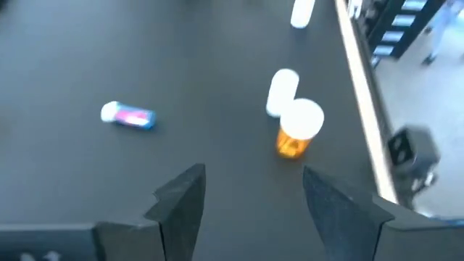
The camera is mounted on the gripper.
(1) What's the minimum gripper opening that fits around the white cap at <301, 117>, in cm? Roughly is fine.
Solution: 4 cm wide.
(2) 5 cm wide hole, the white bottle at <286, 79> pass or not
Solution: yes
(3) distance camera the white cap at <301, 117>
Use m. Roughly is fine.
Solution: It's roughly 0.26 m from the lens.
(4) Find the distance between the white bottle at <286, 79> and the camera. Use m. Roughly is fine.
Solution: It's roughly 0.29 m from the lens.
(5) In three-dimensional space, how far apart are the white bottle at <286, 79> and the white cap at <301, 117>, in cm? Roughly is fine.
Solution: They're about 6 cm apart.
